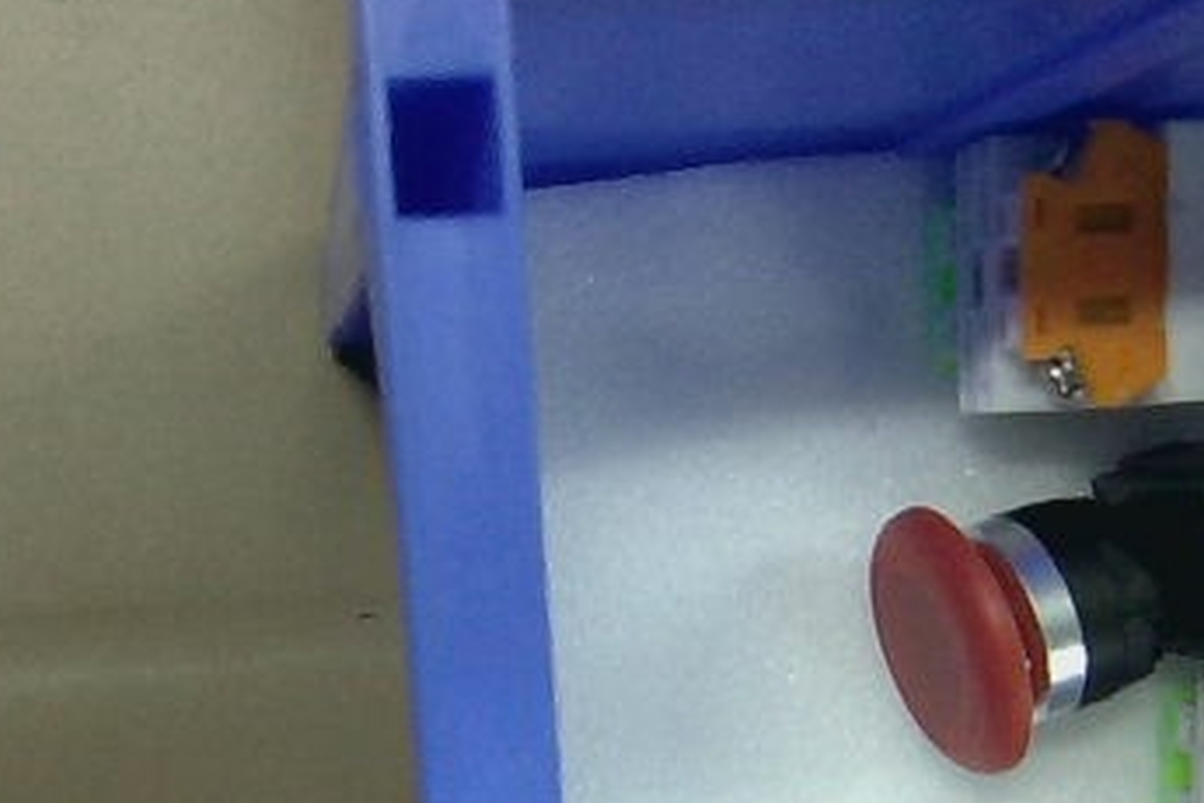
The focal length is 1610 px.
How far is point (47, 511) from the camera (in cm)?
25.8
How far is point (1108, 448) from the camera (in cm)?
24.7
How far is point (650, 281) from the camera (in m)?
0.240
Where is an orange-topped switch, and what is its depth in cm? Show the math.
Pixel: (1094, 225)
Endpoints: (1094, 123), (1094, 403)
Size in the image = 403 - 123 = 280 px
Physical size ≈ 3.7 cm
Distance = focal length * physical size / size in the image = 1610 * 3.7 / 280 = 21.3 cm
